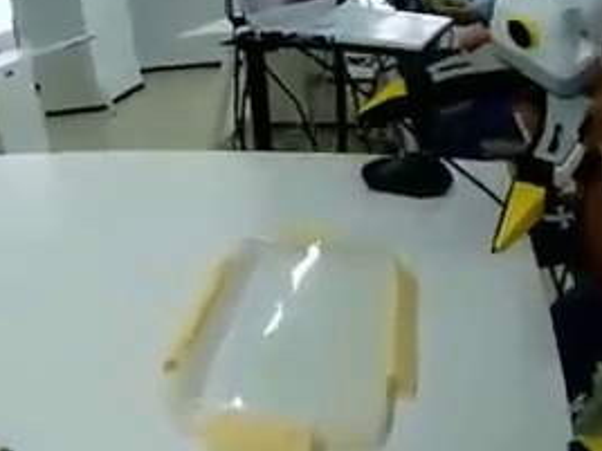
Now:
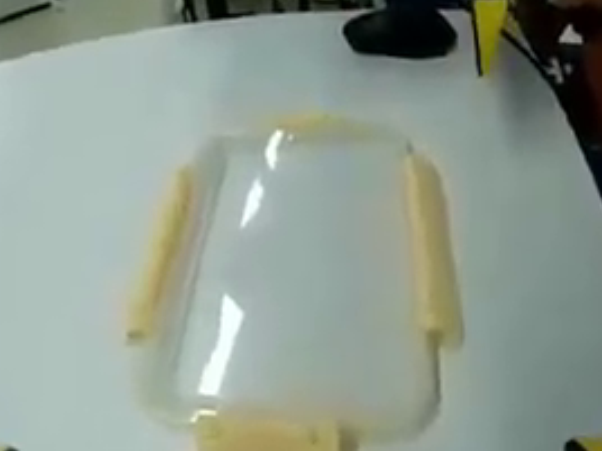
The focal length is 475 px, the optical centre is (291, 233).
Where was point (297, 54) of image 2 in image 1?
[324, 186]
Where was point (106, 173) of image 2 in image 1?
[161, 254]
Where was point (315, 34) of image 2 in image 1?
[341, 172]
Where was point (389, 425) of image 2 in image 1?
[352, 441]
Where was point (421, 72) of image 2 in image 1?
[417, 209]
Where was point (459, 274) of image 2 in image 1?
[420, 349]
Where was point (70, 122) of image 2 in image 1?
[134, 212]
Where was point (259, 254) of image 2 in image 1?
[273, 323]
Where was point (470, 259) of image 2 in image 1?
[431, 339]
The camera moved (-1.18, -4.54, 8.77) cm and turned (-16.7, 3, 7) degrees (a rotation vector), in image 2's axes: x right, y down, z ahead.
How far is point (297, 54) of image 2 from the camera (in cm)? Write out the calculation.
Match in image 1: (324, 186)
Lens distortion: too large to triangulate
Depth by eye ≈ 40.6 cm
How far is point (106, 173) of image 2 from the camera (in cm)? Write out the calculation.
Match in image 1: (161, 254)
Lens distortion: too large to triangulate
Depth by eye ≈ 33.4 cm
